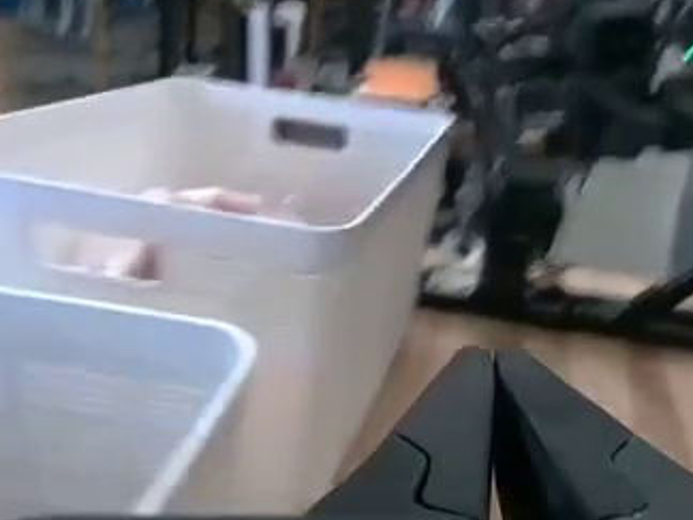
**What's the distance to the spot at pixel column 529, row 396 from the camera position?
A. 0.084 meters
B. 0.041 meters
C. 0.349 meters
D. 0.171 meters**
A.

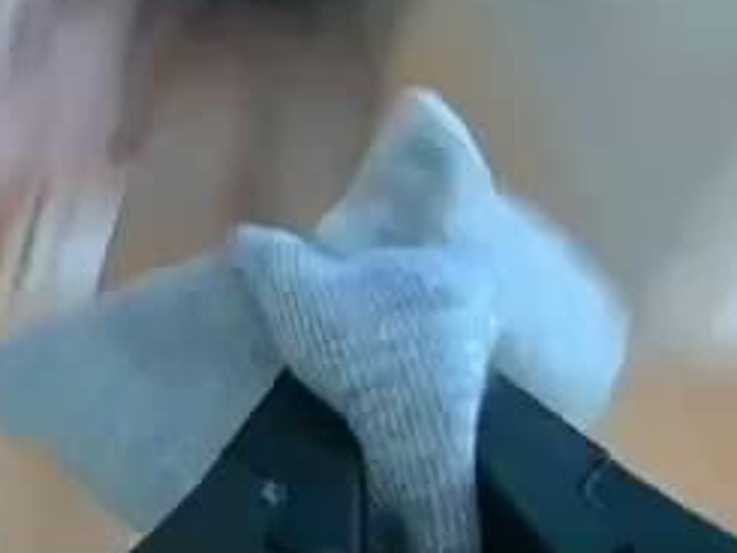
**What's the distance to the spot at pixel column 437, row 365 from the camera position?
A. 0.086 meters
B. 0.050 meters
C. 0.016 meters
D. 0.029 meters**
A.

